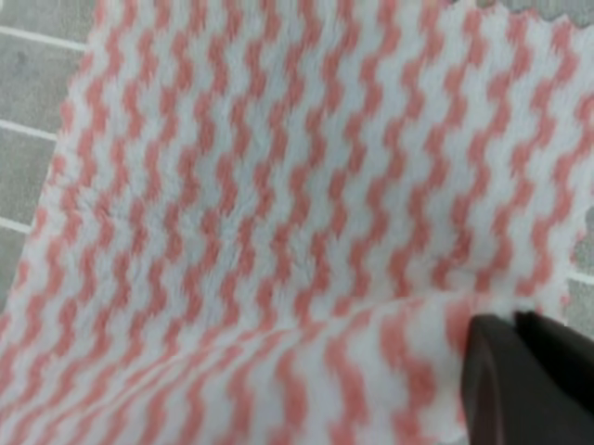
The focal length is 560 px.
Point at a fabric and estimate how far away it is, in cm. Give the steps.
Position in the image: (278, 185)
Opposite edges: (33, 222), (585, 222)
Span in pixels = 585 - 33 = 552 px
True span ≈ 20.6 cm
Distance from the camera = focal length * true span / span in pixels = 560 * 20.6 / 552 = 20.9 cm
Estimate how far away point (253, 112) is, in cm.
21.8
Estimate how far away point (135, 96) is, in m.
0.227
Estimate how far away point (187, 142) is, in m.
0.221
